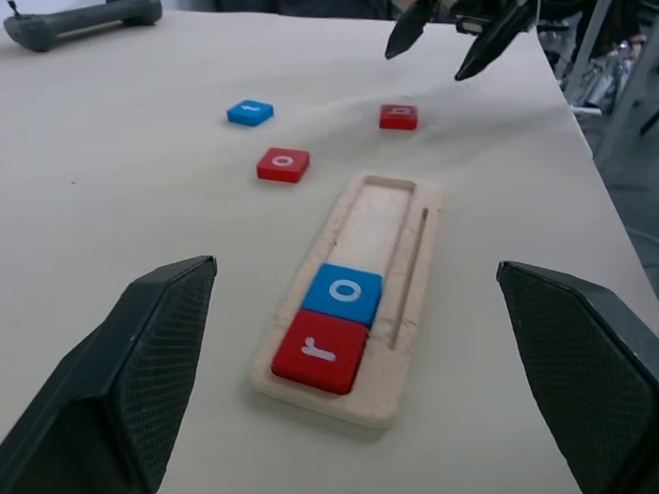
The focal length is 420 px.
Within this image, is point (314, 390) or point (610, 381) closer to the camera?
point (610, 381)

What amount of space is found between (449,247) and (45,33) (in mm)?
592

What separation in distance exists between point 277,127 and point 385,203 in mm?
144

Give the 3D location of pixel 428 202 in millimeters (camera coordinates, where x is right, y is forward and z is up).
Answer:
(56, 239, 25)

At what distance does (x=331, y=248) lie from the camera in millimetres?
207

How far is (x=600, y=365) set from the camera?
0.07 meters

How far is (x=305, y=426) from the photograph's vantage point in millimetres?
138

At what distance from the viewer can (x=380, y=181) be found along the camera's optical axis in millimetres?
260

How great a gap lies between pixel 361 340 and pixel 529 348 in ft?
0.24

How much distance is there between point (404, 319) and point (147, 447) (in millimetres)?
118

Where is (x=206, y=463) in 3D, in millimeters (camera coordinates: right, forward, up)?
(-35, 117, -61)

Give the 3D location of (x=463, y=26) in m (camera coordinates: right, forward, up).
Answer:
(0.109, 0.337, 0.179)

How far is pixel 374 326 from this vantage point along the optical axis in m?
0.17

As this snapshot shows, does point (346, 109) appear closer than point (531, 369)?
No

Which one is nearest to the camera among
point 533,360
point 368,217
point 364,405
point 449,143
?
point 533,360

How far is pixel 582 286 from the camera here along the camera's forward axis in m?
0.07

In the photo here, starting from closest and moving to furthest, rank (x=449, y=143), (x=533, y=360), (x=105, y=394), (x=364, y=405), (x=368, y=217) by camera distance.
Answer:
(x=105, y=394) < (x=533, y=360) < (x=364, y=405) < (x=368, y=217) < (x=449, y=143)

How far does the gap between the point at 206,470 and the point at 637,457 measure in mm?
100

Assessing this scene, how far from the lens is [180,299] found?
0.08 m

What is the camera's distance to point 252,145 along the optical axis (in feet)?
1.03

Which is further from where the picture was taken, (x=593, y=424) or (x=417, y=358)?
(x=417, y=358)

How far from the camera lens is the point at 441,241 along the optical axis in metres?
0.21

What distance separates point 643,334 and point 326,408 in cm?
9.8
